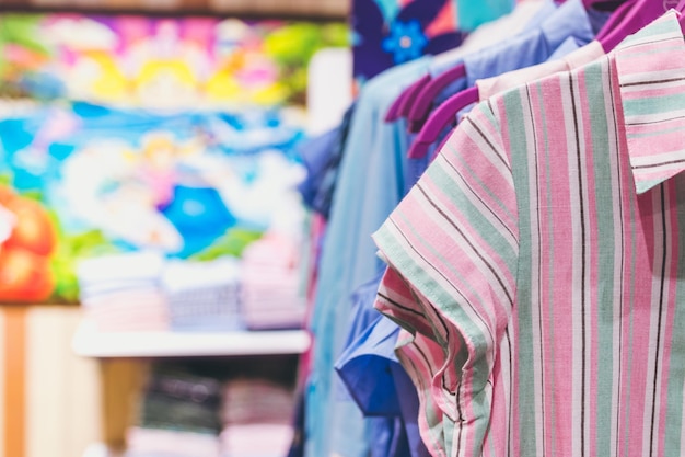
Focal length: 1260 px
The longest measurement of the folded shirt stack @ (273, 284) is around 1 foot.
